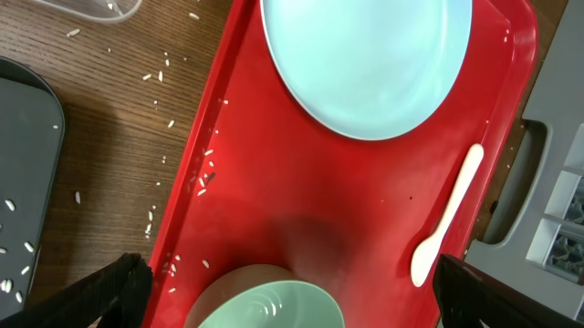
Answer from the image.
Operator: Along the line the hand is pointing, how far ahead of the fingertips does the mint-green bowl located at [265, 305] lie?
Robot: 9.1 centimetres in the pointing direction.
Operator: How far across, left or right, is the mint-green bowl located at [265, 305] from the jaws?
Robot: That's 2.1 centimetres to the left.
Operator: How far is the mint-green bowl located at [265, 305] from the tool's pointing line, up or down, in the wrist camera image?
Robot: Looks like 13.2 centimetres down.
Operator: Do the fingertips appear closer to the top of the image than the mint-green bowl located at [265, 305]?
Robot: Yes.
